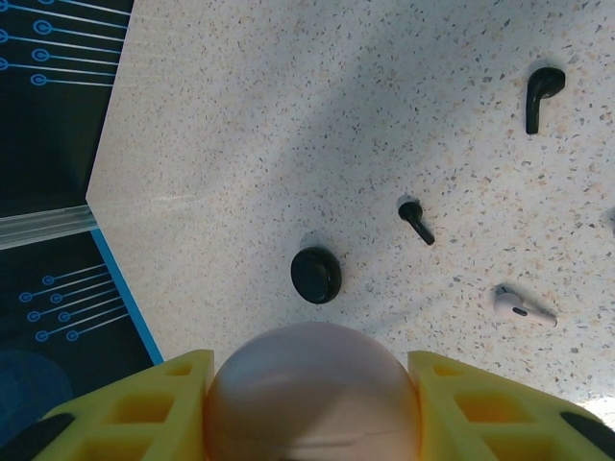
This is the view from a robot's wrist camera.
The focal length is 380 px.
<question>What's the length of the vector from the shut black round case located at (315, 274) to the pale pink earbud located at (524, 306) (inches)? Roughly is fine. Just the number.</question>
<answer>6</answer>
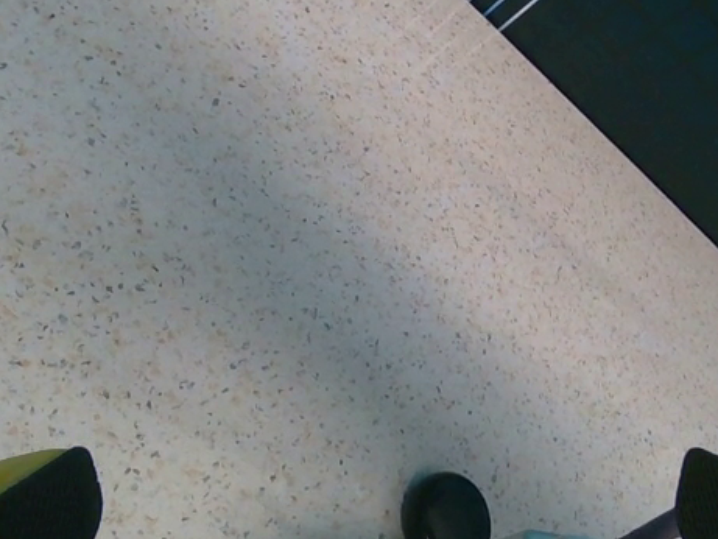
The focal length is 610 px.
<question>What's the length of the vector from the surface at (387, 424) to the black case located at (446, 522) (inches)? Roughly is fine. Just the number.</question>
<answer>2</answer>
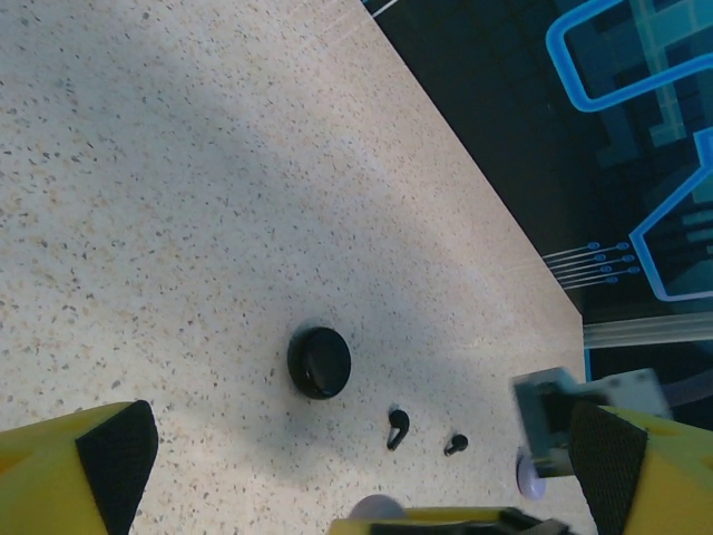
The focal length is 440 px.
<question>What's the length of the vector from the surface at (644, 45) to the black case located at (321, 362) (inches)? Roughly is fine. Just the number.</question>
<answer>19</answer>
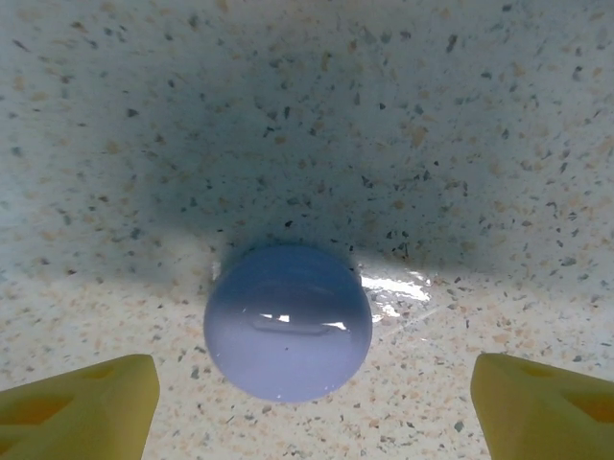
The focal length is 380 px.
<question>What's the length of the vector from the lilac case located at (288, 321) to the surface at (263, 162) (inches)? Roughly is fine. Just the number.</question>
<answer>2</answer>
